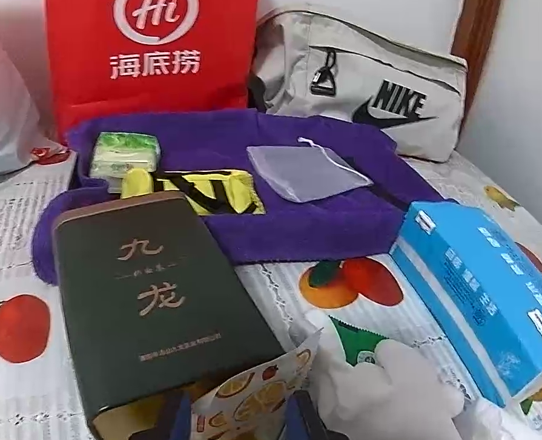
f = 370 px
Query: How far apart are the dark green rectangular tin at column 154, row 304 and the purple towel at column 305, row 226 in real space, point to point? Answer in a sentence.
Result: It comes to 140 mm.
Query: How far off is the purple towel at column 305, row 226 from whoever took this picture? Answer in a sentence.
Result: It's roughly 256 mm from the lens.
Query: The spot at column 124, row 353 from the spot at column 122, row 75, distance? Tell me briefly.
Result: Roughly 337 mm.
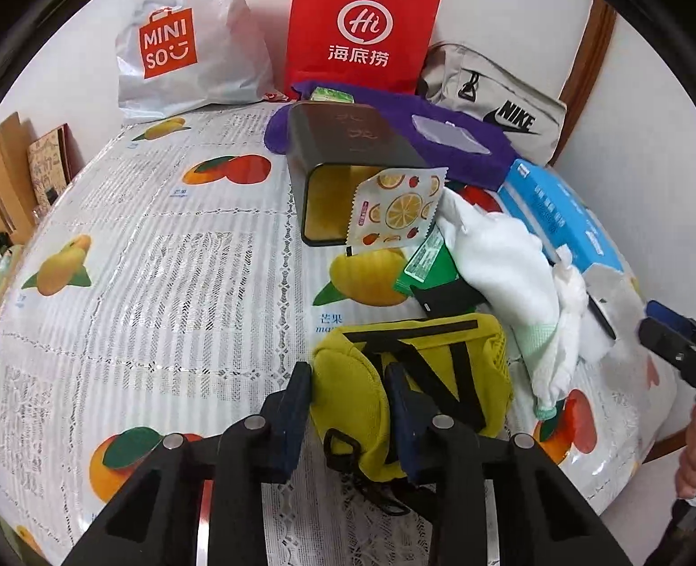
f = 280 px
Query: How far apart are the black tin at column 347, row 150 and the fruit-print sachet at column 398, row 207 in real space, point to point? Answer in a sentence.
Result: It comes to 46 mm.
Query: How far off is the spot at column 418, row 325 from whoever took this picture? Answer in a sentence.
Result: It's roughly 132 mm from the lens.
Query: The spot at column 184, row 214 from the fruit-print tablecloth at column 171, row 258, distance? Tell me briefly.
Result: Roughly 45 mm.
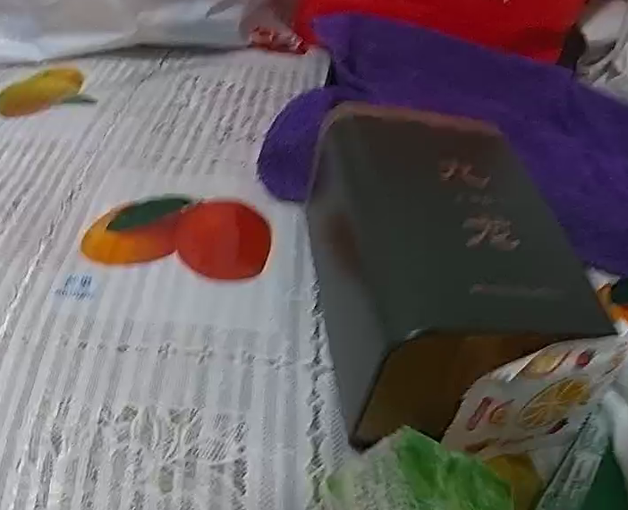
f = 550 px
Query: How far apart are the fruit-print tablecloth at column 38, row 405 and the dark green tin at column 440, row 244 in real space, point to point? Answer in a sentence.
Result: It comes to 140 mm.
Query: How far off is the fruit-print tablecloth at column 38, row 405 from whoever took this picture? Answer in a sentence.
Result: It's roughly 166 mm from the lens.
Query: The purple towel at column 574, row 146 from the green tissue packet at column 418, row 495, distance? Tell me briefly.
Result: Roughly 351 mm.
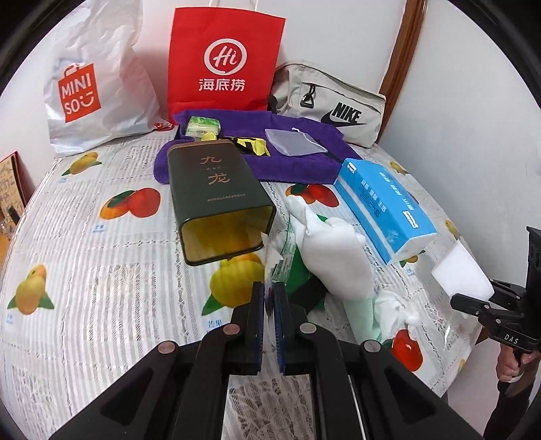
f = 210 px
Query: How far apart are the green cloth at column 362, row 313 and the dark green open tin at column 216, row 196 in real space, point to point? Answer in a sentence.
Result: It comes to 152 mm.
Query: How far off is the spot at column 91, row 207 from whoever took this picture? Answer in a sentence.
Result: It's roughly 194 mm from the lens.
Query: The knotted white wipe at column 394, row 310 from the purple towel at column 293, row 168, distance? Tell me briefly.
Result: Roughly 218 mm.
